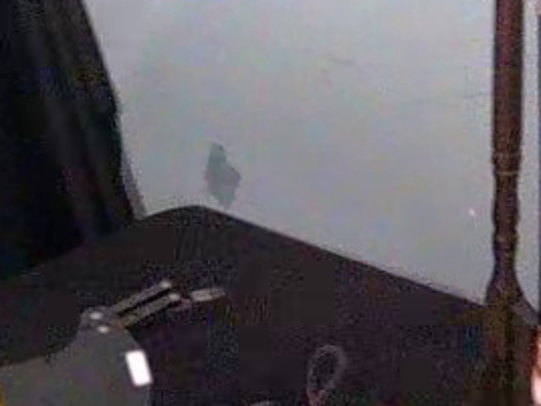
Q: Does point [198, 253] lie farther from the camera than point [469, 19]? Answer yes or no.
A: yes
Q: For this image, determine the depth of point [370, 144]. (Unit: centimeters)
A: 66
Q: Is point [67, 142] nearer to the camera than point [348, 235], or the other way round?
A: point [348, 235]
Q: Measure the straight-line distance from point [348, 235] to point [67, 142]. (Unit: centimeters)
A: 40
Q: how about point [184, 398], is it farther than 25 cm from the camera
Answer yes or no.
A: yes
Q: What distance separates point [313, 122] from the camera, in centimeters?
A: 71
